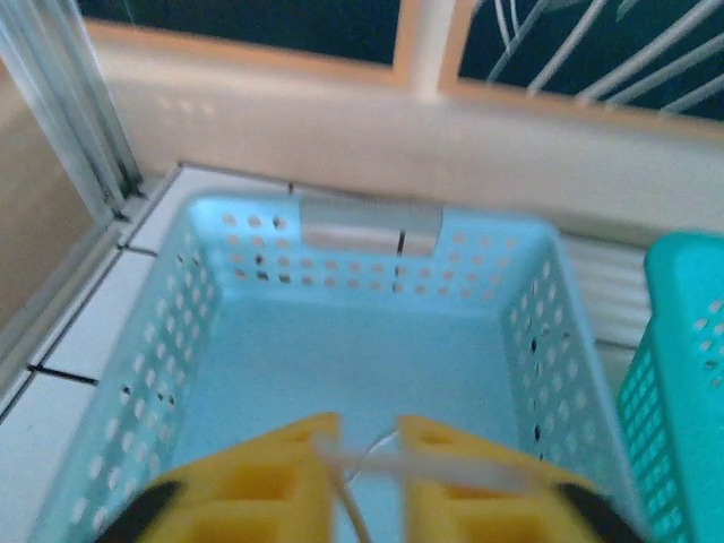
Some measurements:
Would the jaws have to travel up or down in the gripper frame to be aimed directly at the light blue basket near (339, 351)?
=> down
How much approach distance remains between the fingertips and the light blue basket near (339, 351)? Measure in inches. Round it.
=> 6
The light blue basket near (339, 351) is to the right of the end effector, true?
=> No.
